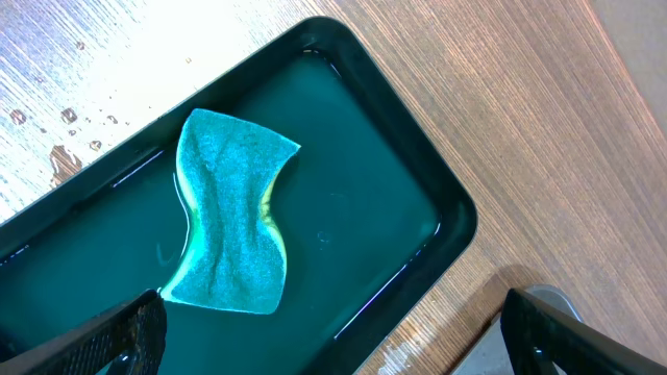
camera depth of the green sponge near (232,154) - 8 in
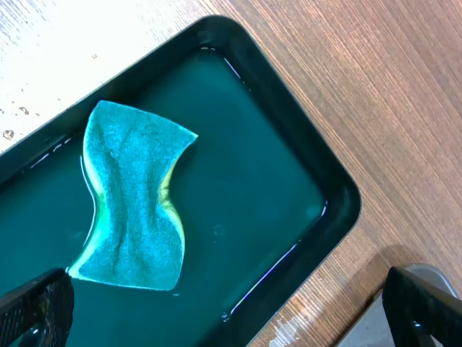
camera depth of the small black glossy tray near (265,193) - 10 in
